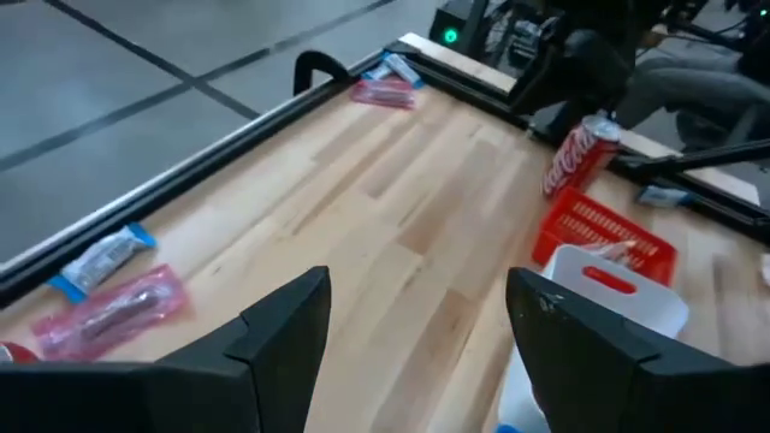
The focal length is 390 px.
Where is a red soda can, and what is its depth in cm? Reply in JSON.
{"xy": [586, 150], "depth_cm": 50.8}
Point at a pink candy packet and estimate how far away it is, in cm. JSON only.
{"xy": [78, 334], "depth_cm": 32.7}
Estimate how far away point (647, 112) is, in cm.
196.0
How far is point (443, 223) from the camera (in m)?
0.511
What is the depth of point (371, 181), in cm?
53.8
